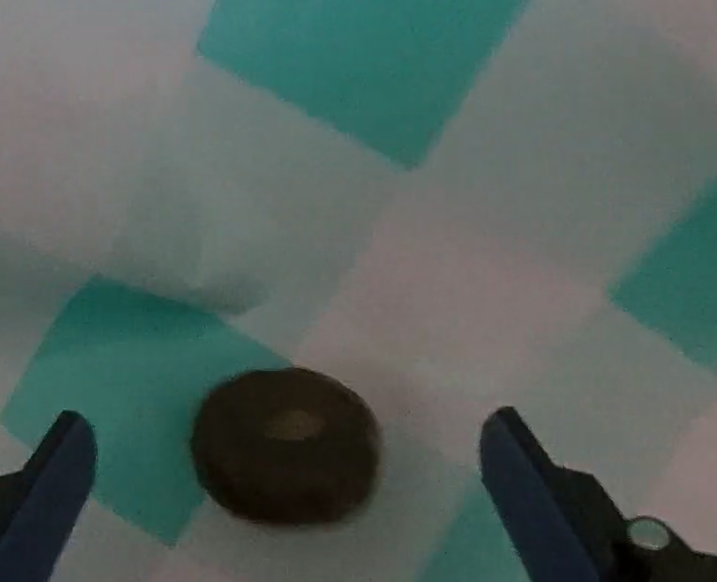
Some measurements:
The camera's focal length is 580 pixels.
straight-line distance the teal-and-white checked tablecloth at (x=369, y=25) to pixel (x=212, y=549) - 126 mm
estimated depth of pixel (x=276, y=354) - 138 mm
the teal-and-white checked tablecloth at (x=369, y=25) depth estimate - 108 mm
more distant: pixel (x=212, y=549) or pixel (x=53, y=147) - Pixel (x=212, y=549)
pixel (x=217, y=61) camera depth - 117 mm
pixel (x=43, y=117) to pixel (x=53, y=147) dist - 7 mm
